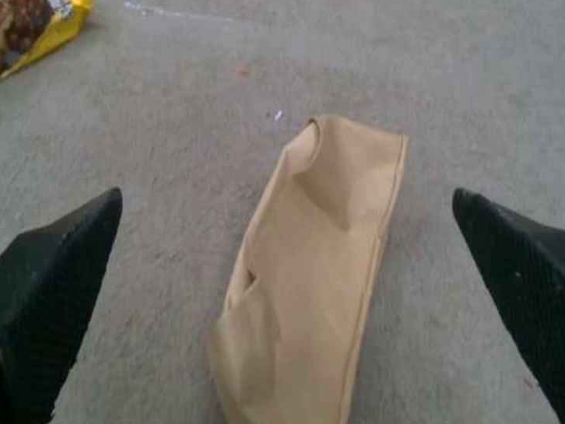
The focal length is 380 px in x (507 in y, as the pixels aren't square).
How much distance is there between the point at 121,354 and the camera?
21.9 centimetres

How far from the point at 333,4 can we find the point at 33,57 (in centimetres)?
32.6

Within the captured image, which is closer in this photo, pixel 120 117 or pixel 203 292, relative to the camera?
pixel 203 292

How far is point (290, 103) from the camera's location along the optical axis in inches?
13.62

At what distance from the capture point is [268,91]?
1.158 feet

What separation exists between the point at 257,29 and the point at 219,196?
0.601 feet

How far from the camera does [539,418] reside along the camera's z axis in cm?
23.6

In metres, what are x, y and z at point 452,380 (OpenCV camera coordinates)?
(0.102, 0.076, 0.239)

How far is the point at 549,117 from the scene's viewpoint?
37.3cm

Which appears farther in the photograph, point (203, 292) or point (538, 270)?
point (203, 292)

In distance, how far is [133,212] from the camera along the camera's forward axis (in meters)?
0.270

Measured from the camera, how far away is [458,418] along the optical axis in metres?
0.228

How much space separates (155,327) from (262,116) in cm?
16.8

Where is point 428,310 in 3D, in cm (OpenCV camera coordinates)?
(9.6, 4.9, 26.1)

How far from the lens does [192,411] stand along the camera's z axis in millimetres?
209

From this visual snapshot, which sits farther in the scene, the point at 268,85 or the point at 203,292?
the point at 268,85

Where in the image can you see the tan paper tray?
(313,276)

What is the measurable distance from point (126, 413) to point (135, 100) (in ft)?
0.686
